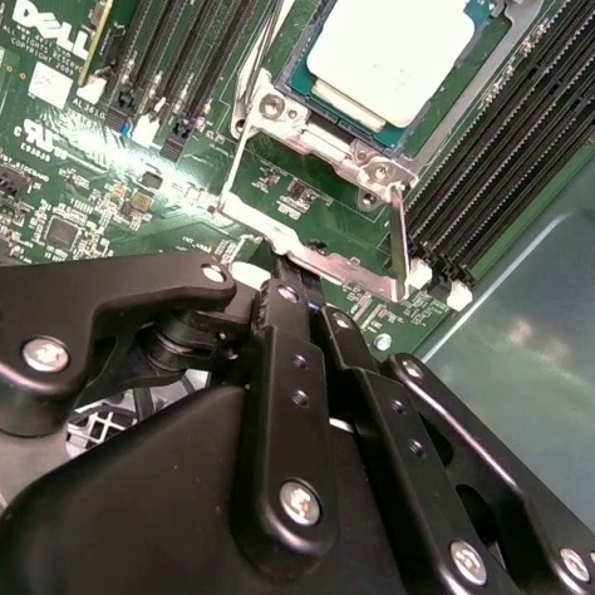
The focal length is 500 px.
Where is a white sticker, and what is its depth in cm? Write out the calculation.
Location: (50, 85)
Endpoints: (33, 77), (68, 94)
Size in the image = sqrt((68 - 33)^2 + (94 - 77)^2) = 39 px
Real size ≈ 1.3 cm
Depth = focal length * real size / size in the image = 500 * 1.3 / 39 = 16.7 cm
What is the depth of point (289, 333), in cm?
10.3
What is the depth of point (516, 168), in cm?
18.4
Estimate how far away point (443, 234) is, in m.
0.20
